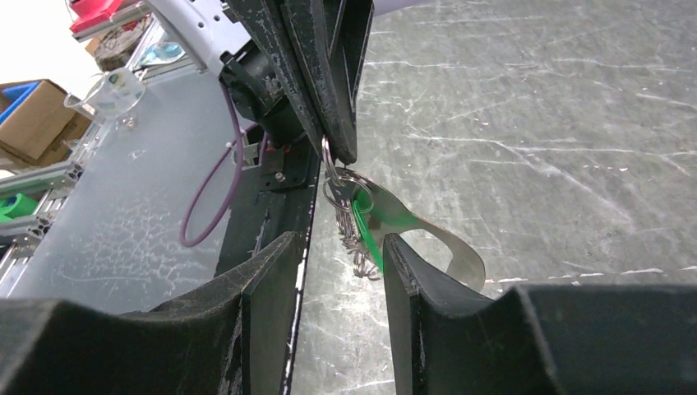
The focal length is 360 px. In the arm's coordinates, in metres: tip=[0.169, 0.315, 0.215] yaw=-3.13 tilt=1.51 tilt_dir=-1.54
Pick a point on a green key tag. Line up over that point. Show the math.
Green key tag: at (357, 207)
Spot straight below the gripper: (424, 353)
Offset right in the image ~ 0.007 m, after correcting for the viewing angle (in raw pixels, the point is left of the landing spot)
Offset up in the image ~ 0.014 m
Image right, in the arm's axes = (cos(yaw), sin(yaw)) = (cos(-3.13), sin(-3.13)) = (-1.000, -0.012)
Image up, in the arm's axes = (-sin(yaw), cos(yaw)) = (0.012, -1.000)
Move = offset right * image right + offset up * image up = 0.007 * (-1.000, -0.012) + 0.014 * (0.012, -1.000) = (-0.007, -0.014) m
Target = tip + move = (0.169, 0.315) + (-0.007, -0.014) = (0.162, 0.301) m
Length of the move = sqrt((-0.007)**2 + (-0.014)**2) = 0.016 m
Lined up before the move (within 0.02 m)? 0.016 < 0.02, so yes
